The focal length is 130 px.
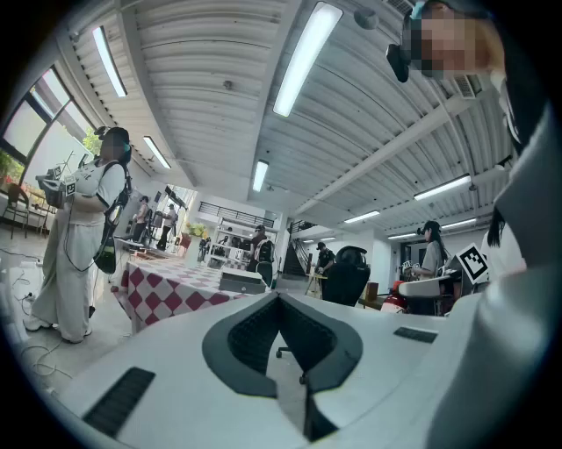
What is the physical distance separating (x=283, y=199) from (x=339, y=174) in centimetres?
212.6

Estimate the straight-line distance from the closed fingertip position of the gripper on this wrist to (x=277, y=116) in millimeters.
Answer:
2295

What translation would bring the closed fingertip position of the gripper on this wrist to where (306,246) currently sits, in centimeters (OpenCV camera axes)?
(116.3, 102.8, 595.0)

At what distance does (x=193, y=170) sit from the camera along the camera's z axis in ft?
11.271

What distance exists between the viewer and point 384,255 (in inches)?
193.92

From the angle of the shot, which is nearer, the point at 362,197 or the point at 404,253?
the point at 362,197

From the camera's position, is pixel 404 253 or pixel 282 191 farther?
pixel 404 253

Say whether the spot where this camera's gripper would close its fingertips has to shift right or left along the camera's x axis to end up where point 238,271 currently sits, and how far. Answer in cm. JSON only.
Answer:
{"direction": "left", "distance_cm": 29.5}

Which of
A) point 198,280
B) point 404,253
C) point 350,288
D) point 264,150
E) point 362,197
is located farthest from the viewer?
point 404,253

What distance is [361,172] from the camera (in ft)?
7.269

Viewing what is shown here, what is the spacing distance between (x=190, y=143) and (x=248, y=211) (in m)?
3.441

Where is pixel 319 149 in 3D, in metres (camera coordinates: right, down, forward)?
(0.674, -1.343, 2.161)

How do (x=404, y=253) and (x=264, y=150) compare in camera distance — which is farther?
(x=404, y=253)

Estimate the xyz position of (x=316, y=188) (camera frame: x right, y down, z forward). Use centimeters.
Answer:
(93.5, -93.9, 343.7)

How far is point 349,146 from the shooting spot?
191.7 cm

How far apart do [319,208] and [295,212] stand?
891 millimetres

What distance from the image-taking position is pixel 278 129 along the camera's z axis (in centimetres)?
191.1

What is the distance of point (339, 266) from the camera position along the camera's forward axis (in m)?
0.944

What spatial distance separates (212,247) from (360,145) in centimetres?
466.2

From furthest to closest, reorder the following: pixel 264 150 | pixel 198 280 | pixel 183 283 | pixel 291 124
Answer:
1. pixel 264 150
2. pixel 291 124
3. pixel 198 280
4. pixel 183 283

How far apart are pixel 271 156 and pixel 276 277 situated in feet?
11.949

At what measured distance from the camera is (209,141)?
2.307m

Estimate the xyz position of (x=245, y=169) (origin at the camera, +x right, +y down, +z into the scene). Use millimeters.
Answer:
(-908, -1358, 3118)

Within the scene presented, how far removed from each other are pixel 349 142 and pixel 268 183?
7.700 feet

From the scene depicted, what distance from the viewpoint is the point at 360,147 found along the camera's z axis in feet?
6.160

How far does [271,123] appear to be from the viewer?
1811 millimetres

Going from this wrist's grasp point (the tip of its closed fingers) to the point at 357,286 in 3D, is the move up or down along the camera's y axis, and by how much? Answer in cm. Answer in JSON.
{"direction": "down", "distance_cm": 47.8}
